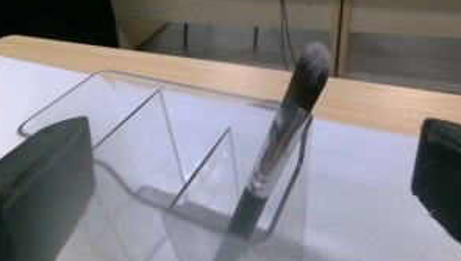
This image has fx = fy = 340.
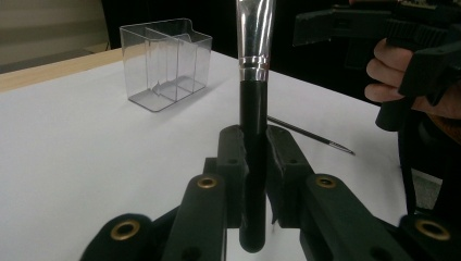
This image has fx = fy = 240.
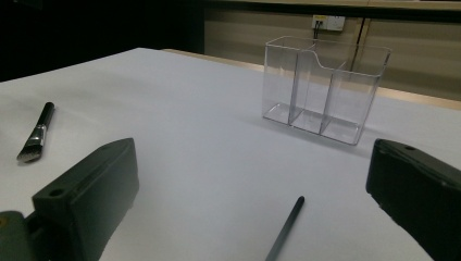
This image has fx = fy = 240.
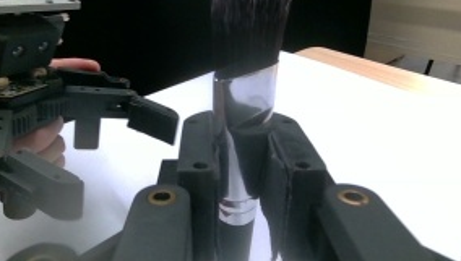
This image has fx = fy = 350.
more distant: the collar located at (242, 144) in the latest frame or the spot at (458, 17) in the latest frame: the spot at (458, 17) in the latest frame
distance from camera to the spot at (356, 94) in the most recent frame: 46 cm
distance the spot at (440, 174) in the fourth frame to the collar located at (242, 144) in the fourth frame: 30 cm
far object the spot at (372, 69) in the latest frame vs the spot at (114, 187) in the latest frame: the spot at (372, 69) in the latest frame
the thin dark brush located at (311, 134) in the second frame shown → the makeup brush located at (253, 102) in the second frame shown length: 28 cm
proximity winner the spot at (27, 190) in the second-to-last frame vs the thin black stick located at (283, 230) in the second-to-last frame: the thin black stick located at (283, 230) in the second-to-last frame
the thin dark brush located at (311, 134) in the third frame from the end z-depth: 34 cm
